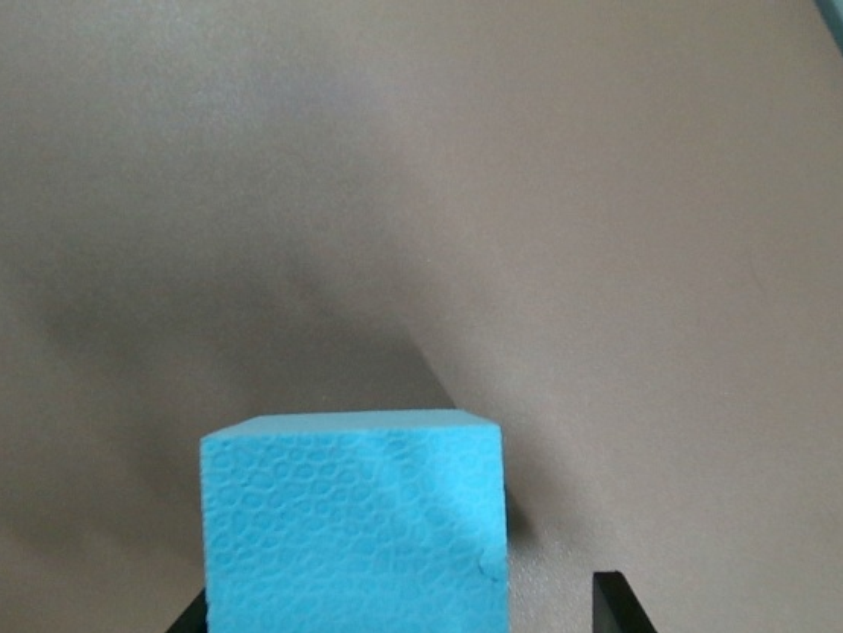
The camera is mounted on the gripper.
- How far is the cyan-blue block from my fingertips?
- 5.7 centimeters
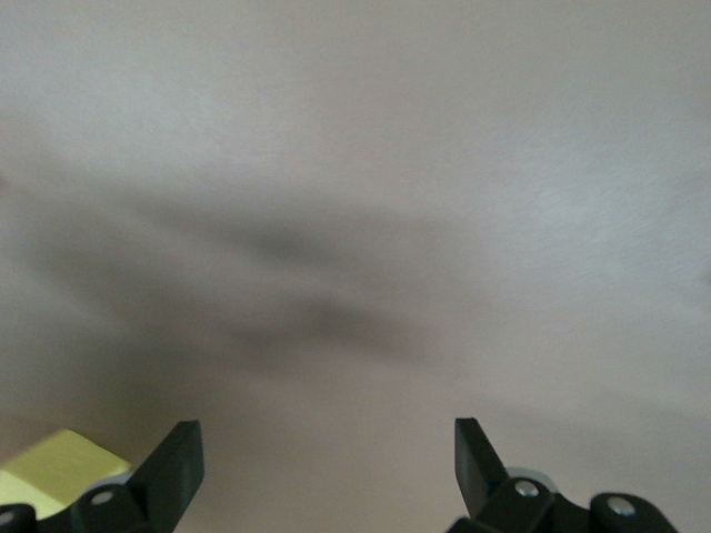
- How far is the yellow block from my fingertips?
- 27.4 centimeters
